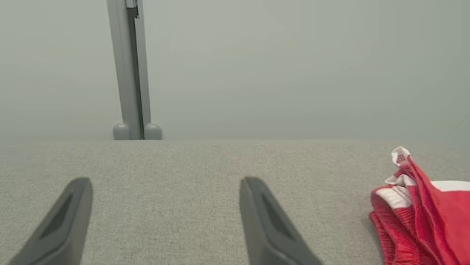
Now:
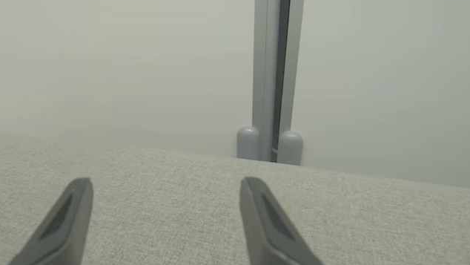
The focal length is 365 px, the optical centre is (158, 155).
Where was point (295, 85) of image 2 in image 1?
[148, 88]
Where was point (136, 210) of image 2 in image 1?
[39, 173]
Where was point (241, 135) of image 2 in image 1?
[116, 130]
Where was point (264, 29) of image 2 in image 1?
[120, 48]
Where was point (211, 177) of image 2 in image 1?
[87, 150]
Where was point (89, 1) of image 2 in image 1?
out of view
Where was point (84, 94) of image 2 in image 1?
out of view
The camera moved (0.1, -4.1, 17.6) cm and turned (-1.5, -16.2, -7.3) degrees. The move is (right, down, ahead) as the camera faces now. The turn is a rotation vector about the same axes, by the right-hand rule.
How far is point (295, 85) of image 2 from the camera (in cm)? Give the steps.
Same point in image 1: (148, 88)
Lens distortion: small
Corrected for the turn = (148, 88) rotated by (1.5, 16.2, 7.3) degrees = (263, 81)
Parallax in x = 263 - 295 = -32 px
Pixels from centre = 263 - 158 = 105 px
Depth = (focal length * move right - pixels from centre * move ahead) / parallax = (365 * 0.1 - 105 * 17.6) / (-32) = (36.5 - 1848) / (-32) = -1811.5 / (-32) = 56.6 cm
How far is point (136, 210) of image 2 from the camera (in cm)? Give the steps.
Same point in image 1: (39, 173)
Lens distortion: small
Corrected for the turn = (39, 173) rotated by (1.5, 16.2, 7.3) degrees = (145, 155)
Parallax in y = 155 - 210 = -55 px
Pixels from centre = 155 - 155 = 0 px
Depth = (focal length * move down - pixels from centre * move ahead) / parallax = (365 * (-4.1) - 0 * 17.6) / (-55) = (-1496.5 - 0) / (-55) = -1496.5 / (-55) = 27.2 cm
